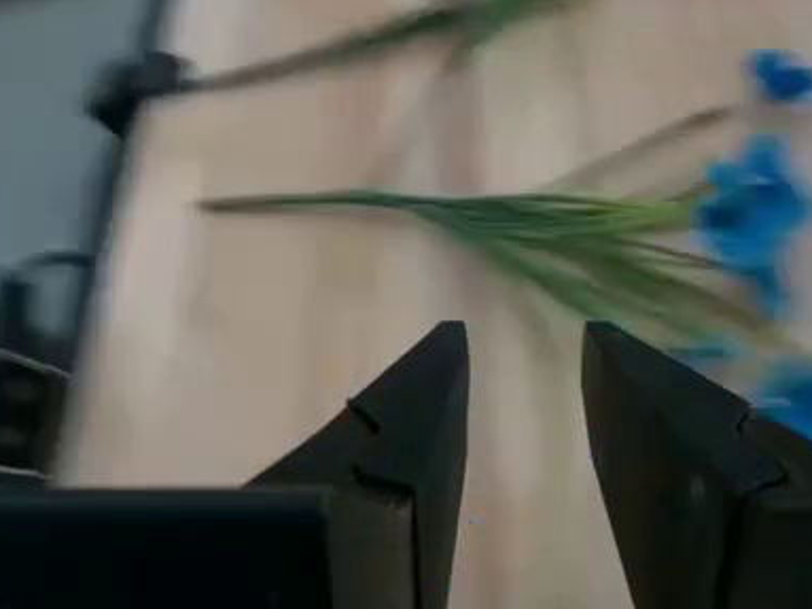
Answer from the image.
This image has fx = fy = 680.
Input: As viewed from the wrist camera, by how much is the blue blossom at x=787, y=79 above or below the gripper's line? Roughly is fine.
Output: 2 cm up
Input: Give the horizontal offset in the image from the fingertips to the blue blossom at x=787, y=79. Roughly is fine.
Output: 12 cm right
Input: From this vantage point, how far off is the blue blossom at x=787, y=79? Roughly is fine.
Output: 26 cm
